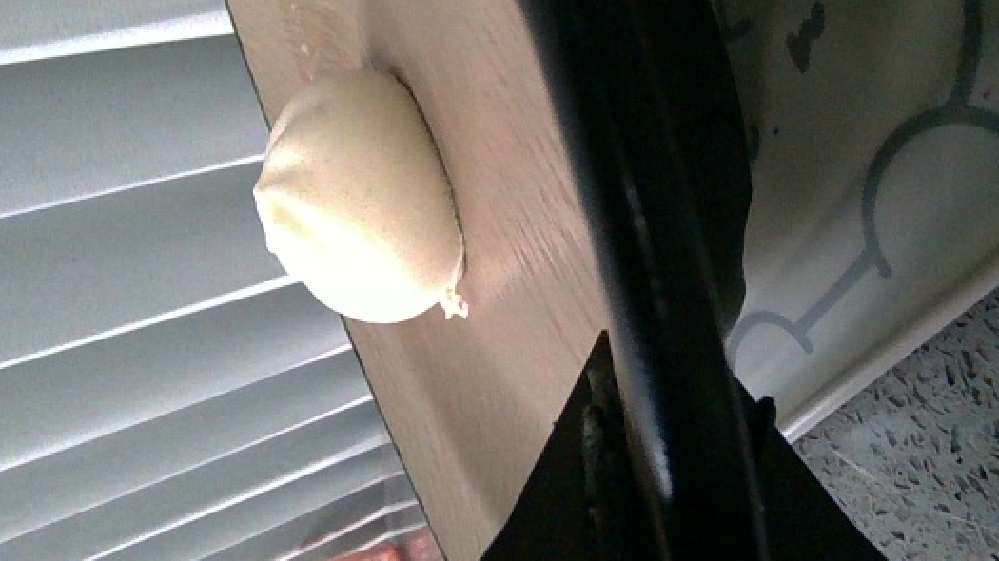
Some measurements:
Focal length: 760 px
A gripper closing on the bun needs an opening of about 4.2 cm.
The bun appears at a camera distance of 16.4 cm.
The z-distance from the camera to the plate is 9.7 cm.
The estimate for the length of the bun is 5.9 cm.
